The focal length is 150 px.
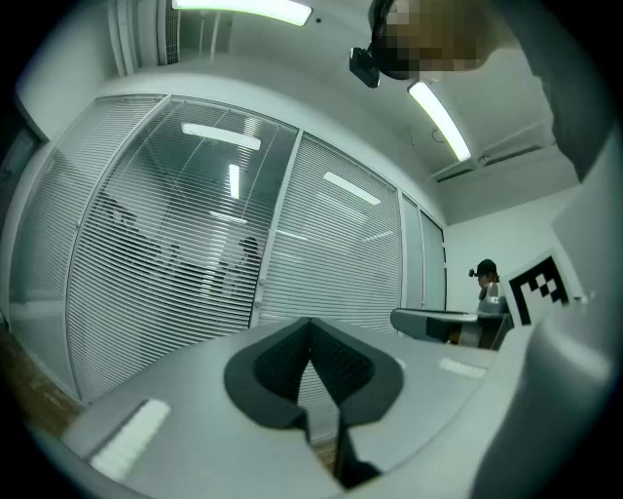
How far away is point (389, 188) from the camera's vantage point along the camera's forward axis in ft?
4.260

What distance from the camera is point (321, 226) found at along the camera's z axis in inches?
33.06

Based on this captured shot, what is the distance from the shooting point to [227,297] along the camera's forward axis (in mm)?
560

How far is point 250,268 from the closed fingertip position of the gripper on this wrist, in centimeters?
59.2

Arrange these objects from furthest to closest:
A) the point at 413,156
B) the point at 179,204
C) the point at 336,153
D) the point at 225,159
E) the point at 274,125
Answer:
the point at 413,156, the point at 336,153, the point at 274,125, the point at 225,159, the point at 179,204

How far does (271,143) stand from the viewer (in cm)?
78.7

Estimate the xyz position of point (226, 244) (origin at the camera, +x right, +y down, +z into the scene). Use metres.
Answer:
(-0.378, -0.017, 0.599)

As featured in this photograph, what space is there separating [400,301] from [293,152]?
1.358 m

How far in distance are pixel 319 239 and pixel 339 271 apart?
21.8cm

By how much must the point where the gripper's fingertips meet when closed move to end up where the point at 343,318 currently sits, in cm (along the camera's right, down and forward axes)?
(17.3, 35.0, 67.7)

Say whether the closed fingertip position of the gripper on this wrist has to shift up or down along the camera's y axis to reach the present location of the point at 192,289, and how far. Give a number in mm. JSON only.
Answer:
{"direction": "down", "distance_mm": 120}

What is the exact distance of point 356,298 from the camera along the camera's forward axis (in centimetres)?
85.6

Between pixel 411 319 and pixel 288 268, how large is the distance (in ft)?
2.031

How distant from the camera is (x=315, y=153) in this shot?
94.0cm

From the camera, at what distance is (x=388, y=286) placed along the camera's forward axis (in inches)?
39.93

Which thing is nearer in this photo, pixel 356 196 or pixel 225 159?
pixel 225 159

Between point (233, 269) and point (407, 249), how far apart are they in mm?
1400

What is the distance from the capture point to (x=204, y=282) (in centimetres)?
52.9

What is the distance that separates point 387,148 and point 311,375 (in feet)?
7.397

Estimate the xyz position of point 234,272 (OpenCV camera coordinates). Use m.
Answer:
(-0.338, 0.107, 0.594)

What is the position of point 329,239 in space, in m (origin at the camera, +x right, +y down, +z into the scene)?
(0.104, -0.051, 0.846)

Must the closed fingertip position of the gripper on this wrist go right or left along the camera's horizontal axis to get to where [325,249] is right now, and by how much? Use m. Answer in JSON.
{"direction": "right", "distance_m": 0.071}

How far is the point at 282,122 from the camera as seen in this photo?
32.83 inches

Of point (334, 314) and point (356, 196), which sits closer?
point (334, 314)

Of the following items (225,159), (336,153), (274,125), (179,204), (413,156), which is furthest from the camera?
(413,156)

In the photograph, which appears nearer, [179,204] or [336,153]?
[179,204]

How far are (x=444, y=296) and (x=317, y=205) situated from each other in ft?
7.315
